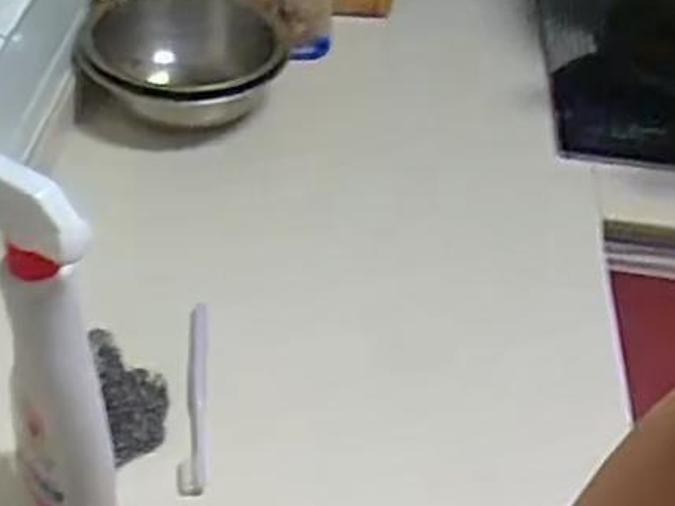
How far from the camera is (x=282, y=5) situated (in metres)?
1.083

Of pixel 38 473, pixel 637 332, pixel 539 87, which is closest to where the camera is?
pixel 38 473

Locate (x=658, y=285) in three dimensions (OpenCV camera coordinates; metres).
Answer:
(0.320, 0.036, 1.008)

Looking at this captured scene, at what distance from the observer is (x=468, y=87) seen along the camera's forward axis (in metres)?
1.273

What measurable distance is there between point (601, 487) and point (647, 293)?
0.558 m

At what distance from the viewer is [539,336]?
1.123m

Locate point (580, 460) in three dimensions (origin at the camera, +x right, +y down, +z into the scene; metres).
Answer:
(0.269, 0.238, 1.079)

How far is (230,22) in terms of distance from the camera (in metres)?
1.091

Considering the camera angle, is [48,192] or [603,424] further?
[603,424]

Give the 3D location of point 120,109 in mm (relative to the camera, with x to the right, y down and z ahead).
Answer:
(-231, -154, 953)

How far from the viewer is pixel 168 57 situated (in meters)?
1.077

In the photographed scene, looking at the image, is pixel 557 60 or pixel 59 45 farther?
pixel 557 60

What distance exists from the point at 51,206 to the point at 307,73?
0.752 meters

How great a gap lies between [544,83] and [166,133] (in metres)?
0.546

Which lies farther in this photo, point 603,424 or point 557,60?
point 557,60

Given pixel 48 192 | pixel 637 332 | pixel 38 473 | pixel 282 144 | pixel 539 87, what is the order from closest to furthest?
pixel 48 192 → pixel 38 473 → pixel 637 332 → pixel 282 144 → pixel 539 87

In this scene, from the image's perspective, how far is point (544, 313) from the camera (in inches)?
44.66

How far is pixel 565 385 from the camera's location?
43.43 inches

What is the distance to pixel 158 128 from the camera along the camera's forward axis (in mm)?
984

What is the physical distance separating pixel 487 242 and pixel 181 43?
439mm

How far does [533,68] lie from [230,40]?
0.424 meters

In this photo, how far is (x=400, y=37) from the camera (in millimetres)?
1249
